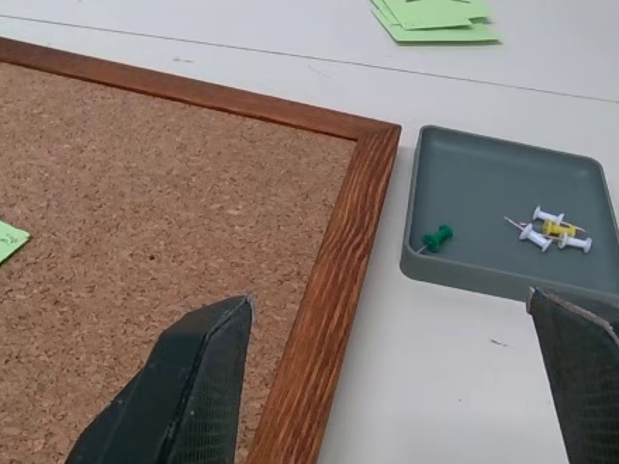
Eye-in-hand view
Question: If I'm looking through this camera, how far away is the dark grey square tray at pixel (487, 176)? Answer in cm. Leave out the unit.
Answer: 26.4

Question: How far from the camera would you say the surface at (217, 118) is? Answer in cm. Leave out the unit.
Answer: 26.0

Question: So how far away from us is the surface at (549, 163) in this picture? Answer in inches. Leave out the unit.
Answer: 10.8

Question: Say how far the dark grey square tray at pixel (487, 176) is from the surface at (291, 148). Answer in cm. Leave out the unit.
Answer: 9.5

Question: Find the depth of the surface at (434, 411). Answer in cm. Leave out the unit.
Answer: 17.2

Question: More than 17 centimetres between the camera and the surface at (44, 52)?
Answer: Yes.

